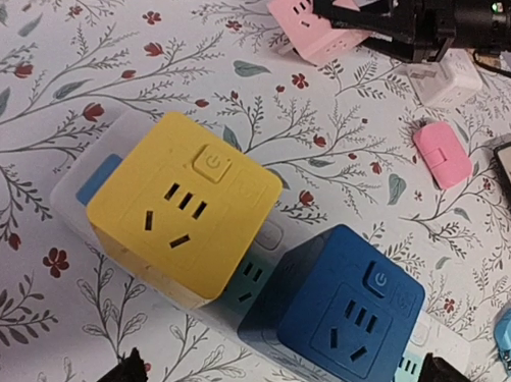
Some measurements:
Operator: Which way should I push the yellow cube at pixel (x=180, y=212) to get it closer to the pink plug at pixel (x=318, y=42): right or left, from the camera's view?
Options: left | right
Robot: right
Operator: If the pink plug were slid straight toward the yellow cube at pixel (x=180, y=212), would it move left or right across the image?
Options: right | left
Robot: left
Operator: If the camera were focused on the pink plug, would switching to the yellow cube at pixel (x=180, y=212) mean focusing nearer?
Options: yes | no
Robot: yes
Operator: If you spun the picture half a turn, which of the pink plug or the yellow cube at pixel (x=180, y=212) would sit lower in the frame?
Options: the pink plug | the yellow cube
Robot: the pink plug
